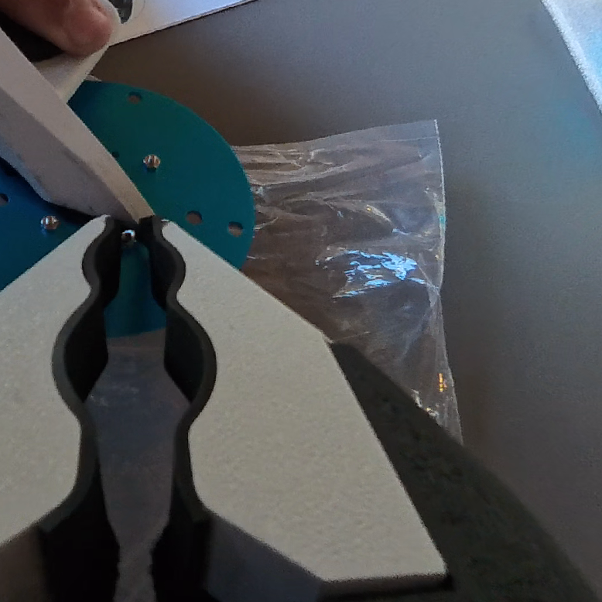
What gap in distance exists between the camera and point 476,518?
0.254 feet

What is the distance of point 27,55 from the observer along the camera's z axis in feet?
0.490

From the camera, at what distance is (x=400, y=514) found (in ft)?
0.248

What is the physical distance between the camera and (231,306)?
4.14 inches
